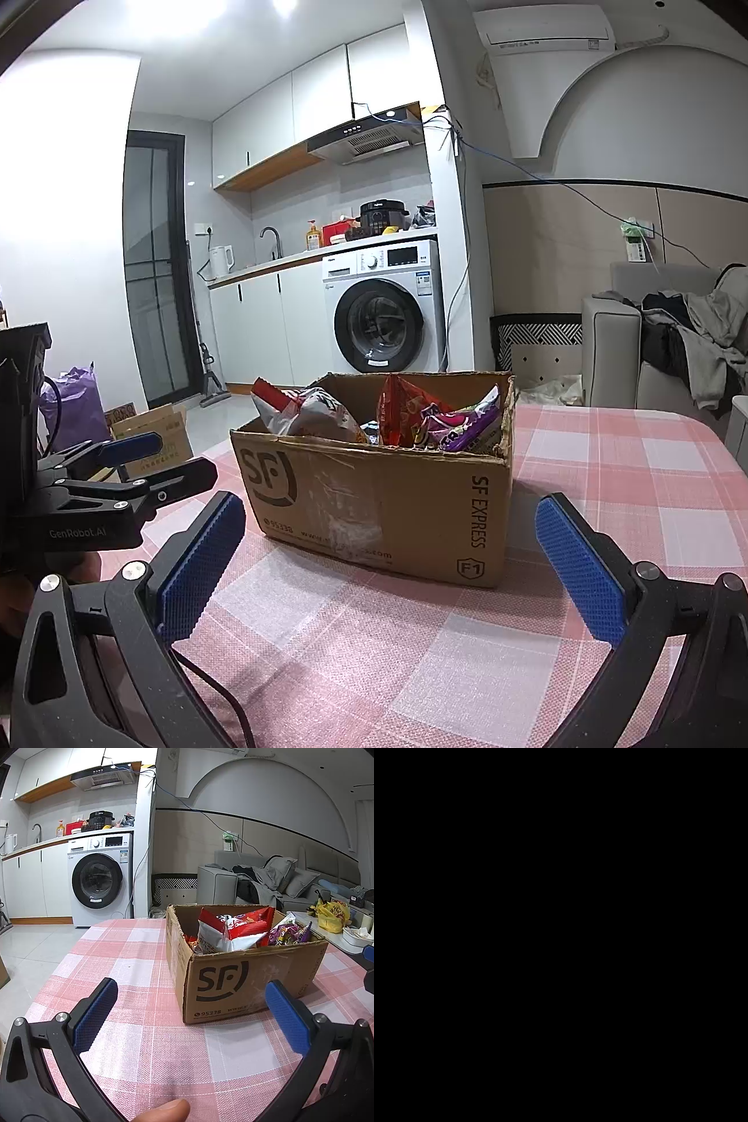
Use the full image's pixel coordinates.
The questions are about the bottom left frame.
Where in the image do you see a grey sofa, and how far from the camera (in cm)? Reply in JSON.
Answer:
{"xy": [218, 887], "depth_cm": 170.5}

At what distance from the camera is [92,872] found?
1700mm

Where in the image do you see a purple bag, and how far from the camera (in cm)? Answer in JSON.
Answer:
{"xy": [288, 932], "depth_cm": 26.6}

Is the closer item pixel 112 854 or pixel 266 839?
pixel 112 854

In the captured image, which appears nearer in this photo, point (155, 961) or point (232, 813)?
point (155, 961)

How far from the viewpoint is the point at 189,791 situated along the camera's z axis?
178.1cm

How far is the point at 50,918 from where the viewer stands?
6.483 feet

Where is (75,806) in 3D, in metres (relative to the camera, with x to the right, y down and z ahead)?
(-1.740, -1.957, 1.778)

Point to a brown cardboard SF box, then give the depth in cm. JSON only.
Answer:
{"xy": [242, 977], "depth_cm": 21.5}

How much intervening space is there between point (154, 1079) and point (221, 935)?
0.20m

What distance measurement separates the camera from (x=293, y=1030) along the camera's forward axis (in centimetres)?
7.1

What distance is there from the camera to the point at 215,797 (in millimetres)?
1859

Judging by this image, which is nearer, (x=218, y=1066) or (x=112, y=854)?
(x=218, y=1066)

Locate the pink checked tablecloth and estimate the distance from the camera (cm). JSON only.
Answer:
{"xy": [127, 955], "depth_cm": 40.7}

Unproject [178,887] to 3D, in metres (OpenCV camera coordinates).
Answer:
(-0.111, -0.653, 2.393)

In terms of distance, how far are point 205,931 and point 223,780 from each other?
2.67m

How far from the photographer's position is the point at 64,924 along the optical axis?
206.4 centimetres

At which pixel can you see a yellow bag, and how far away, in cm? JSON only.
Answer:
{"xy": [331, 915], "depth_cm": 97.8}

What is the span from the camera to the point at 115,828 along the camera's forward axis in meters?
1.53

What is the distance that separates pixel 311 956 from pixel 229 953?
157 millimetres

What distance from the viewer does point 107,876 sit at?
173.6 cm

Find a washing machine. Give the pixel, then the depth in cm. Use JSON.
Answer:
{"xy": [101, 880], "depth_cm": 175.0}

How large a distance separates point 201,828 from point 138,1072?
8.136ft
